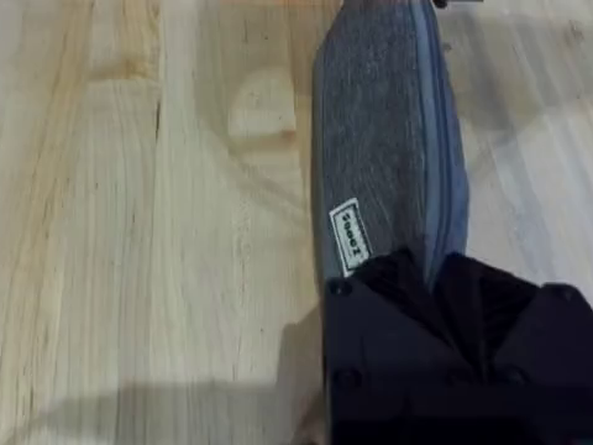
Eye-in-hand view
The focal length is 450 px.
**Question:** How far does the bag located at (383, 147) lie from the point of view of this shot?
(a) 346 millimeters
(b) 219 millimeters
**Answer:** (b)

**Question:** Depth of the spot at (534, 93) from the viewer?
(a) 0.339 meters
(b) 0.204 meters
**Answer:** (a)

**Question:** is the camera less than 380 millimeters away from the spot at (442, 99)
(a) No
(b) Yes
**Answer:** (b)

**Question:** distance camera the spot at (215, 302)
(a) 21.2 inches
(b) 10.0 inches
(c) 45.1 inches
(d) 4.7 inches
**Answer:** (b)

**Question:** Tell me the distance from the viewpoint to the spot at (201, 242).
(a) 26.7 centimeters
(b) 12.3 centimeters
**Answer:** (a)

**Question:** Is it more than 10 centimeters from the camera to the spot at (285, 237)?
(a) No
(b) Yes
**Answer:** (b)

